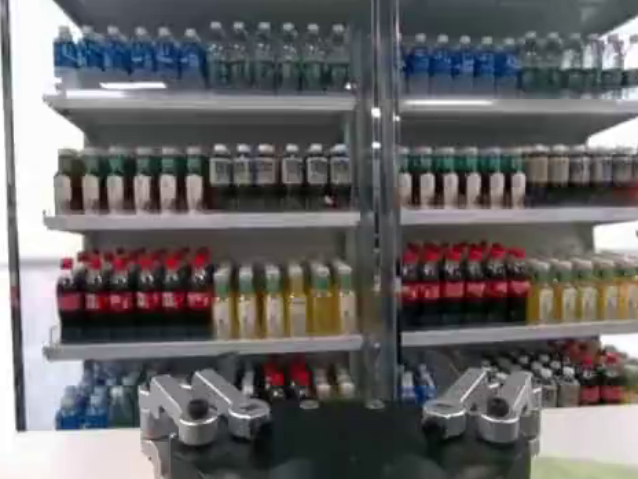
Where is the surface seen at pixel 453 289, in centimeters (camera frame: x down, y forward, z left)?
(15.3, 139.1, -40.8)

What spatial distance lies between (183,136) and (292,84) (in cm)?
42.9

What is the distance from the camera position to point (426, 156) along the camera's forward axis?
4.667 ft

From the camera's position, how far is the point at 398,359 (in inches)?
49.82

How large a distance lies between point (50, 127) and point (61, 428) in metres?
1.118

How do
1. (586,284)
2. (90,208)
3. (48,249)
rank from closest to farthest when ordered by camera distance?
(90,208), (586,284), (48,249)

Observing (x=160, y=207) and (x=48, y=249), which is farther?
(x=48, y=249)

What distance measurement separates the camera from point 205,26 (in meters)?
1.462

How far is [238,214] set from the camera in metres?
1.282

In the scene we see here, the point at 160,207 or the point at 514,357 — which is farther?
the point at 514,357

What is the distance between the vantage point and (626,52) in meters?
1.506

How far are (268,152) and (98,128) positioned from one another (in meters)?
0.623

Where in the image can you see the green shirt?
(615, 478)

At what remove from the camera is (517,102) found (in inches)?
57.30

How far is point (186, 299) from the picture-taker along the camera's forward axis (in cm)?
128.1

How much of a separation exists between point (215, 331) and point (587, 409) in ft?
3.097

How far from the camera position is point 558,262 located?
145.7 cm

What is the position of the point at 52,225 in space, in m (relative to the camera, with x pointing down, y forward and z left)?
(-0.040, 1.240, 0.743)
